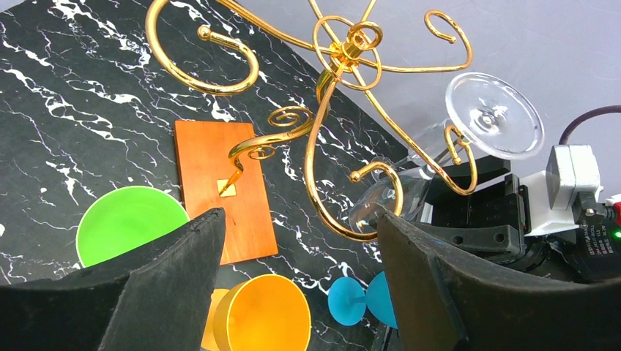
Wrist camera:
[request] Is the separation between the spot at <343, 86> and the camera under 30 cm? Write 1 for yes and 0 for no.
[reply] 0
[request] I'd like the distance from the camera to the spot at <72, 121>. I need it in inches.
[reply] About 16 in.
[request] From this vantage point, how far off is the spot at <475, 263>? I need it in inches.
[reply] About 3 in.
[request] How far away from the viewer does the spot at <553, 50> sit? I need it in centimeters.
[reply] About 47 cm.
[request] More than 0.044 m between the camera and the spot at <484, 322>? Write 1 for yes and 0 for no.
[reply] 1
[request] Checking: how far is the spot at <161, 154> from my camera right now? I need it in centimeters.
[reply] About 45 cm.
